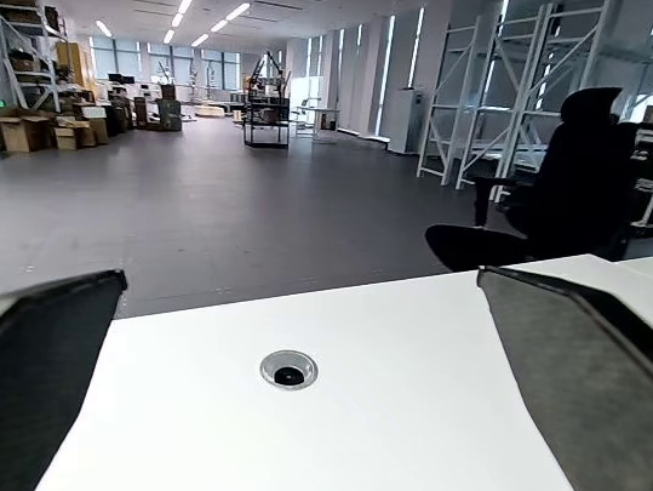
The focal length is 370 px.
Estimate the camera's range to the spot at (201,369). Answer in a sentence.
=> In this image, the depth of the spot at (201,369) is roughly 37.8 centimetres.
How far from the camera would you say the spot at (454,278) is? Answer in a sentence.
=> By my estimate, the spot at (454,278) is 67.7 centimetres from the camera.
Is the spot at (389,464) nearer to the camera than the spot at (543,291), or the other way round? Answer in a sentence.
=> Between the spot at (543,291) and the spot at (389,464), the one that comes first in depth is the spot at (543,291).
